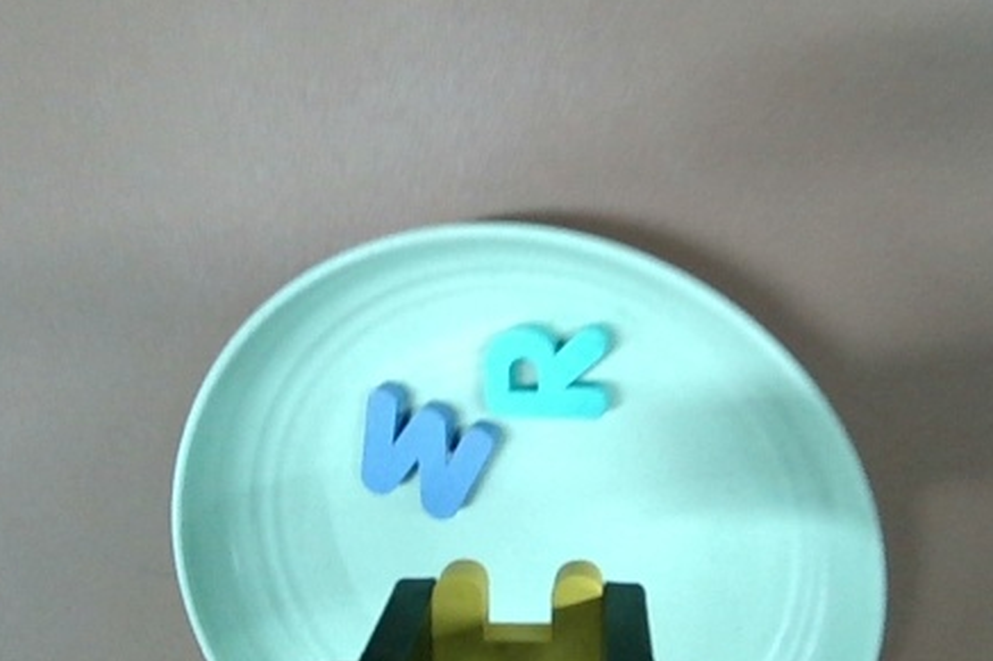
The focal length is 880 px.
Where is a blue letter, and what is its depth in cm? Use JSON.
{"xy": [401, 441], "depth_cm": 25.6}
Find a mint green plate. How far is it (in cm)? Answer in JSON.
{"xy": [714, 491], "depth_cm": 24.9}
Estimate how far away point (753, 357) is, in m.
0.22
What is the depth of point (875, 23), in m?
0.21
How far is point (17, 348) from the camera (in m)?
0.28
